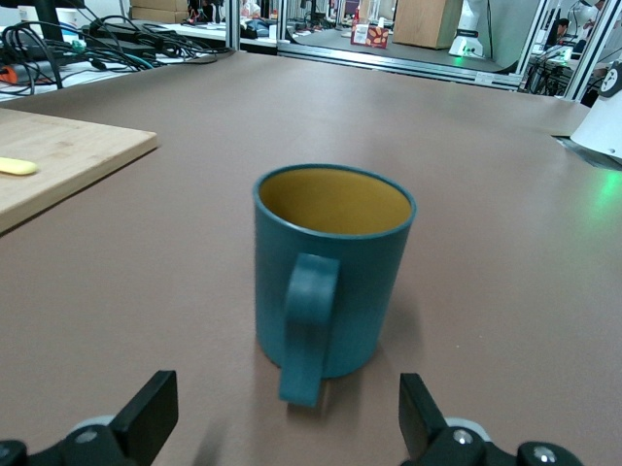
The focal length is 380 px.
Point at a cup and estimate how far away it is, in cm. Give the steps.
Position in the image: (333, 223)
Opposite edges: (334, 165), (337, 375)
Size in pixels = √((337 - 334)² + (375 - 165)²) = 210 px
Real size ≈ 11.8 cm
Depth = focal length × real size / size in pixels = 380 × 11.8 / 210 = 21.4 cm
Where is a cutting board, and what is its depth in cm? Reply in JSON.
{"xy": [74, 152], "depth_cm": 38.8}
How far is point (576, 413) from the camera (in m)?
0.202
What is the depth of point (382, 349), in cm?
22.7
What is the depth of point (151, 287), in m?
0.253
